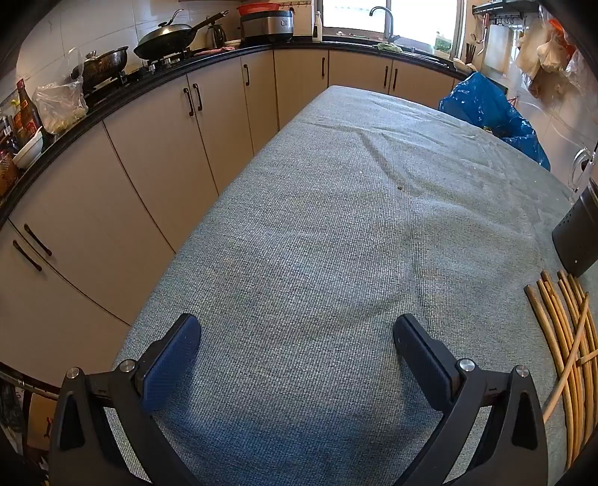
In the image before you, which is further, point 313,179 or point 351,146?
point 351,146

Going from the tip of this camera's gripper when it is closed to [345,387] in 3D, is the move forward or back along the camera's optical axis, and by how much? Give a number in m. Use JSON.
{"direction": "back", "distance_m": 0.037}

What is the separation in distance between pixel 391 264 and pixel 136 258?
89.0 centimetres

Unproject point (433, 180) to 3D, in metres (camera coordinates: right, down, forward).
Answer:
(0.133, -0.068, 0.190)

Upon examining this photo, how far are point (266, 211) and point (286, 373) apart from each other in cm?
10.7

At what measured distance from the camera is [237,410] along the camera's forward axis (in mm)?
86

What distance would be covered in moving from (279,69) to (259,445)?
63.77 inches

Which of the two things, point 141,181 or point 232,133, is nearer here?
point 141,181

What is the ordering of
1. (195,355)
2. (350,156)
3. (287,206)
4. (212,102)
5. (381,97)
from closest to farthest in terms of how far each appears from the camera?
(195,355) < (287,206) < (350,156) < (381,97) < (212,102)

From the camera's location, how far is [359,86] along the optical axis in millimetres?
1070

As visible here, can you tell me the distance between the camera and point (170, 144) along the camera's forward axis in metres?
0.714

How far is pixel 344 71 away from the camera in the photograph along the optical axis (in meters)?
1.029

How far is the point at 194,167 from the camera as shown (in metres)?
0.894

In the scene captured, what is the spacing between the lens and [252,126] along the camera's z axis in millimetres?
1207

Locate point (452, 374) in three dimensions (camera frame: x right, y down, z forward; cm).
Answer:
(5.5, 4.4, 5.9)

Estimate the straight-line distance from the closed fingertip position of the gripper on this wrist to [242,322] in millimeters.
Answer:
33

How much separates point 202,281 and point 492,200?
0.918ft

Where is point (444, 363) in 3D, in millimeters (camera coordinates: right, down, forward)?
(55, 43, 65)

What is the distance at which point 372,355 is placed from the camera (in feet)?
0.337

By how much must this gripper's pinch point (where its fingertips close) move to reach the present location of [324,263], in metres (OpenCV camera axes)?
(0.016, -0.027, 0.005)

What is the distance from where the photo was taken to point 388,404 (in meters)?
0.087

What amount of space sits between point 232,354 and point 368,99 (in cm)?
41.9

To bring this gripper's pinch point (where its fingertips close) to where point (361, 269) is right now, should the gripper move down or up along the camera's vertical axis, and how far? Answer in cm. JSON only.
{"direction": "up", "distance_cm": 2.3}

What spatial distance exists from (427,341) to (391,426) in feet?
0.155

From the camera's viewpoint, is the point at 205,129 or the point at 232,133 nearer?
the point at 205,129

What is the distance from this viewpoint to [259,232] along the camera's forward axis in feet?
0.489

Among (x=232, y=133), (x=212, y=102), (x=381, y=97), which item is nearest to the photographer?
(x=381, y=97)
